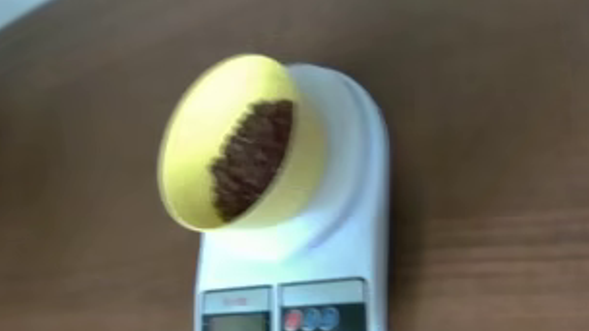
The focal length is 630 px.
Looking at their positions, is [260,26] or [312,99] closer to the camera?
[312,99]

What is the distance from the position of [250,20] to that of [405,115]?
206 millimetres

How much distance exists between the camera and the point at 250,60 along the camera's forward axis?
41.4 centimetres

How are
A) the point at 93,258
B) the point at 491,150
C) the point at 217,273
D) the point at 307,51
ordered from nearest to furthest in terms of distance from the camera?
1. the point at 491,150
2. the point at 217,273
3. the point at 307,51
4. the point at 93,258

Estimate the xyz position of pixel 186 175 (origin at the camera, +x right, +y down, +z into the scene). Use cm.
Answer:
(-7.5, 0.7, 44.3)

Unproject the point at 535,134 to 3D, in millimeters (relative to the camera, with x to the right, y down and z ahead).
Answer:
(142, -18, 368)

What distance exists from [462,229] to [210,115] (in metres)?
0.192

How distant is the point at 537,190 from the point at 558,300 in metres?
0.064

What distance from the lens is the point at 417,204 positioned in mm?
401

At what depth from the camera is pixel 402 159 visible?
0.420 metres

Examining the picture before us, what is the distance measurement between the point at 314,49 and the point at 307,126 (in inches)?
5.66

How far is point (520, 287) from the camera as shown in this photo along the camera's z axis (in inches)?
13.49

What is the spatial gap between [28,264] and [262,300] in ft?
1.173

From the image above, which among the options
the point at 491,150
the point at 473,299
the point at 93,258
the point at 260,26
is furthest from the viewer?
the point at 93,258

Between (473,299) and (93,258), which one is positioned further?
(93,258)

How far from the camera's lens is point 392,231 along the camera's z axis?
0.405 m

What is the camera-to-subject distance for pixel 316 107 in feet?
1.390

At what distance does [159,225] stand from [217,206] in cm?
13.6

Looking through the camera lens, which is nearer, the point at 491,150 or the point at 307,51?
the point at 491,150

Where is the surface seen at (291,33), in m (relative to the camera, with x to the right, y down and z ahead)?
(-0.002, -0.109, 0.530)

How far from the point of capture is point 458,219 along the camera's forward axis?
0.380 m

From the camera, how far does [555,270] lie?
1.096 feet

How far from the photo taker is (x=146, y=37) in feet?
2.197
